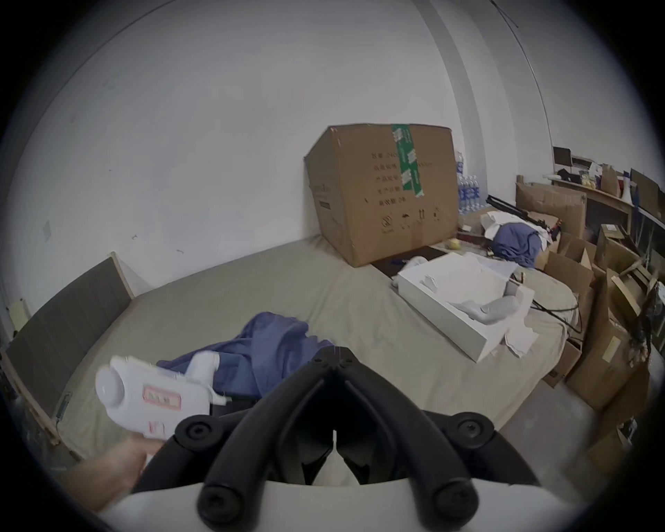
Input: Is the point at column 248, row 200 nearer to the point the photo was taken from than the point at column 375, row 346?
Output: no
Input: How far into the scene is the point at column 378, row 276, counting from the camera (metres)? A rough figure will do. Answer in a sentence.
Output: The distance from the camera to the point at column 378, row 276 is 0.61 metres.
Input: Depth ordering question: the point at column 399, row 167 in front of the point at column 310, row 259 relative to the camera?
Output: yes
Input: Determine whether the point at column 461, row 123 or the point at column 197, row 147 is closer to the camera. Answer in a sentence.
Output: Comparing the point at column 461, row 123 with the point at column 197, row 147, the nearer to the camera is the point at column 197, row 147.
